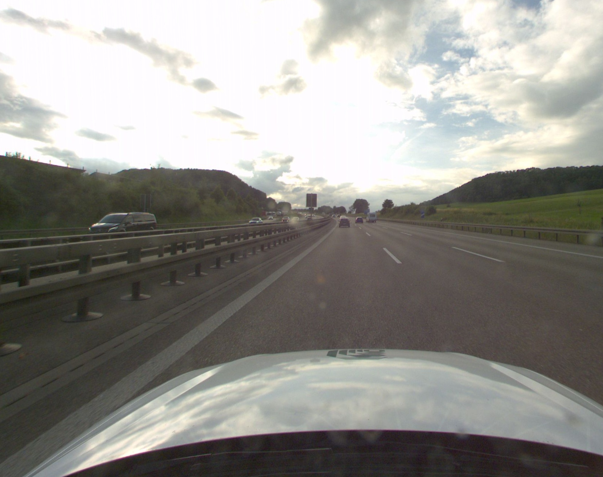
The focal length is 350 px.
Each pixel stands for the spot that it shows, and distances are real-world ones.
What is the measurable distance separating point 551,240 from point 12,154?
149 feet

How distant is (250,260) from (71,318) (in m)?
7.24

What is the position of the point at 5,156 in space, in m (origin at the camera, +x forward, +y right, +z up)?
(34.82, -25.48, 7.26)

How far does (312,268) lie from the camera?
10619 mm

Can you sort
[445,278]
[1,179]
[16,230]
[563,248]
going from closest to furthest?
[445,278] < [563,248] < [16,230] < [1,179]

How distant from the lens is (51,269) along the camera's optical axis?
23.0ft

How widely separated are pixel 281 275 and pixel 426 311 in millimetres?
4641

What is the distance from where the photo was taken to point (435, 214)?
68.6 metres

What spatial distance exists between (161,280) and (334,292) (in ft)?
13.6

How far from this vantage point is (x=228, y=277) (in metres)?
9.46

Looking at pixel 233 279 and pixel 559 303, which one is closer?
pixel 559 303

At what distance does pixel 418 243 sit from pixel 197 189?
71.3 metres

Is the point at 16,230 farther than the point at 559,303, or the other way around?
the point at 16,230

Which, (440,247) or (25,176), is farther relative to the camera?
(25,176)

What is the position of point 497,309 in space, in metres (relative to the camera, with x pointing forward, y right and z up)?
(5.34, 3.13, -1.13)

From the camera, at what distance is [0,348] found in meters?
4.67

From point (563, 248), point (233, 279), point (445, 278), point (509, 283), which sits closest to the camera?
point (509, 283)

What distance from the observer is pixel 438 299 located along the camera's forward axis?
626cm

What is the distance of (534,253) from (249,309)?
12.1 metres

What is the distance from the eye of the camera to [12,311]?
430 centimetres

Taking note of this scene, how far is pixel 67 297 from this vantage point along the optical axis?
5.03m

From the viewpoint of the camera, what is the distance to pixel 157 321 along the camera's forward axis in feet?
18.8

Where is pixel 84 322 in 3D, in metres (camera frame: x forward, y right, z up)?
(5.57, -2.97, -1.15)
